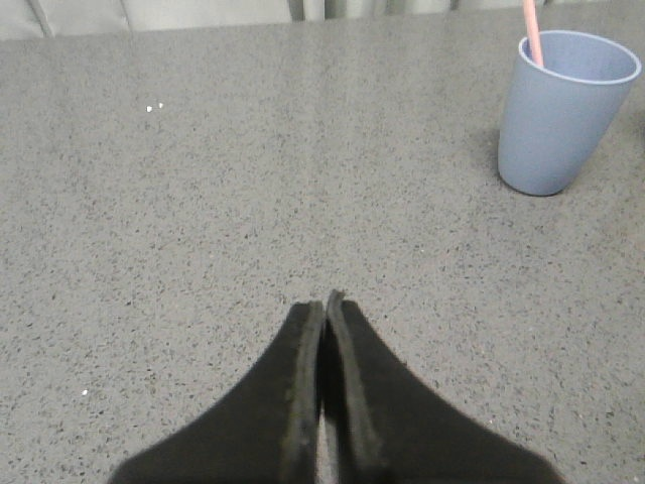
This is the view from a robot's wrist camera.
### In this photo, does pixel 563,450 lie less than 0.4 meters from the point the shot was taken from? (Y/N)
Y.

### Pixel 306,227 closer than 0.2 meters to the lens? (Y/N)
N.

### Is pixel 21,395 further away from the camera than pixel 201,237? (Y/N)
N.

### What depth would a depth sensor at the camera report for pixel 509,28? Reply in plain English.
Estimated at 0.626 meters.

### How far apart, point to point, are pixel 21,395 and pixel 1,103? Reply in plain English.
approx 0.334 meters

